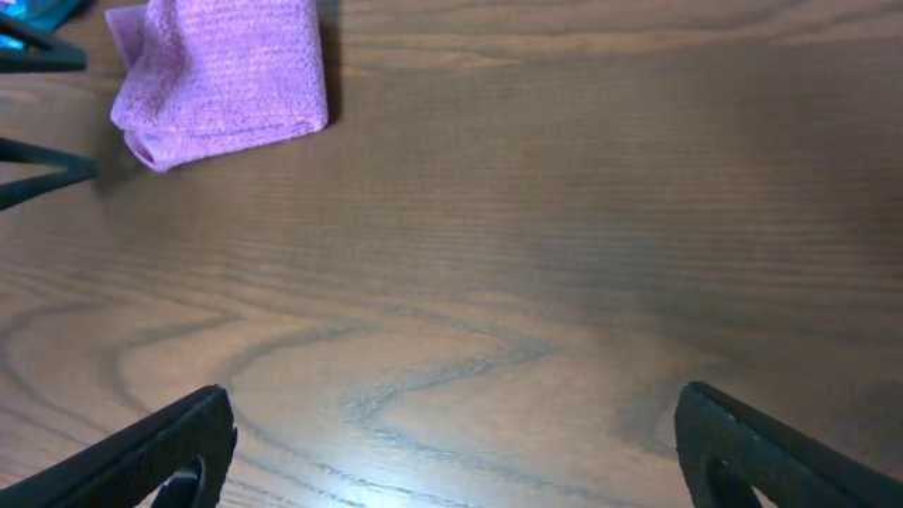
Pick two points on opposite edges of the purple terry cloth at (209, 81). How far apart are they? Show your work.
Actual span ≈ 13.0 cm
Opposite edges: (122, 89), (321, 71)
Span in pixels = √((321 - 122)² + (89 - 71)²) = 200 px
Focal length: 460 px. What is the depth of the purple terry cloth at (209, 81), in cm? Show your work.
Distance = focal length × actual span / span in pixels = 460 × 13.0 / 200 = 29.9 cm
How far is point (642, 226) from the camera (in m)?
0.243
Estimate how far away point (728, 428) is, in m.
0.074
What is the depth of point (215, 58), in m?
0.311
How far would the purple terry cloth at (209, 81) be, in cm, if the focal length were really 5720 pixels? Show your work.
Distance = focal length × actual span / span in pixels = 5720 × 13.0 / 200 = 371.8 cm
